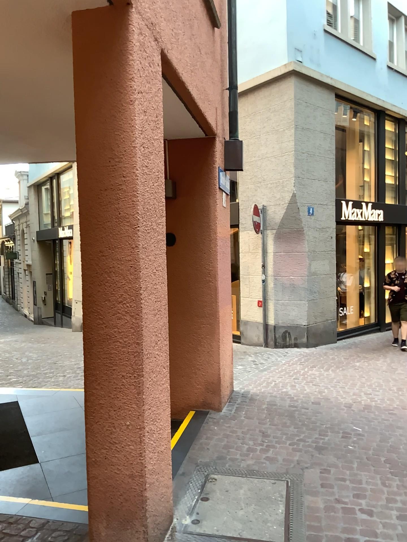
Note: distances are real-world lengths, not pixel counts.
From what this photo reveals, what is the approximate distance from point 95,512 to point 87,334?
85 cm

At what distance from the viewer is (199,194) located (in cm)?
444

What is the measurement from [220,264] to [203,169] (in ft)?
3.11

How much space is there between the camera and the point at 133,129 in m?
2.13

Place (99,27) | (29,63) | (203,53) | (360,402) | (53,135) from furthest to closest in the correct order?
(360,402) > (53,135) > (203,53) > (29,63) > (99,27)

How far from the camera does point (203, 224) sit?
4.45m

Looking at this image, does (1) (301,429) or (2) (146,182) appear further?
(1) (301,429)

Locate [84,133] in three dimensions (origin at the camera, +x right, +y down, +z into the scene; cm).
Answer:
(-54, -61, 207)

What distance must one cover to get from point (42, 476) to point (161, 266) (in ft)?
7.14

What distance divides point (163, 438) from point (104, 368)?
0.47 metres

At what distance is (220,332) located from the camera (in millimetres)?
4551

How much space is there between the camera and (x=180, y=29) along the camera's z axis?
3.04 meters

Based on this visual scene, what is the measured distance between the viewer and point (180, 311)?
15.1ft

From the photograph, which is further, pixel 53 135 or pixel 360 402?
pixel 360 402

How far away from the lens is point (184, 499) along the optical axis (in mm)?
2779

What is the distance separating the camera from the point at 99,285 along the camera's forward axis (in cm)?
209

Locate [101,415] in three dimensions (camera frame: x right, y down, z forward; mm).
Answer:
(-471, 701, 2107)

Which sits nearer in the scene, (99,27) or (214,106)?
(99,27)

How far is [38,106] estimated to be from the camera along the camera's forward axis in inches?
132

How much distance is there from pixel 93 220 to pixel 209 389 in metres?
2.91

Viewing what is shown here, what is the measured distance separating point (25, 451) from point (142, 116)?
307cm

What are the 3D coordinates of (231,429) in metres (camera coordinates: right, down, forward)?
(0.25, 1.45, 3.97)

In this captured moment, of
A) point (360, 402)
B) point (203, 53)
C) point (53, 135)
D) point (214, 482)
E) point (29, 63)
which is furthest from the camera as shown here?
point (360, 402)
